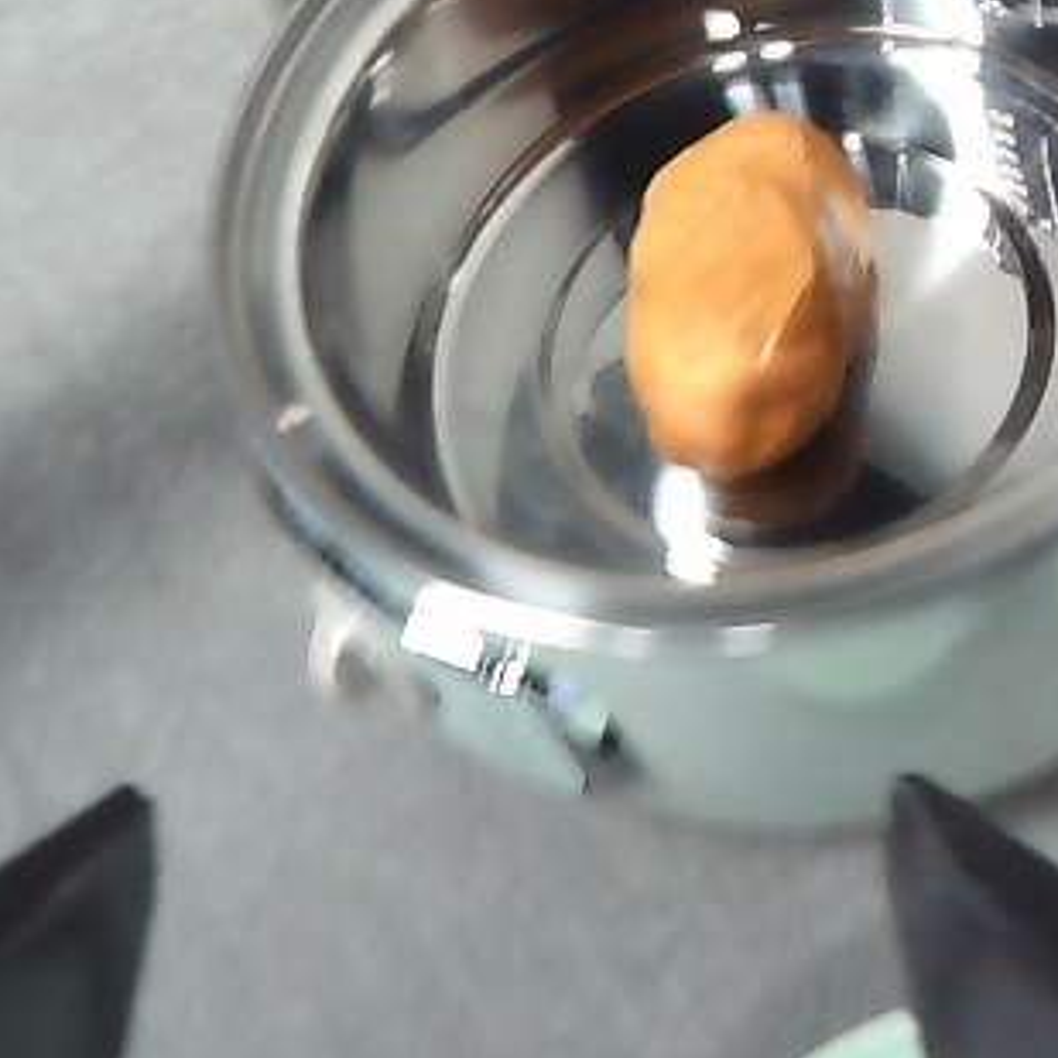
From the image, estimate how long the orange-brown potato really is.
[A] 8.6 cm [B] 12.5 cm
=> A
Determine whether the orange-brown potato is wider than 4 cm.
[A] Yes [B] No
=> A
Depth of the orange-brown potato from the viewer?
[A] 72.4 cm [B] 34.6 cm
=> B
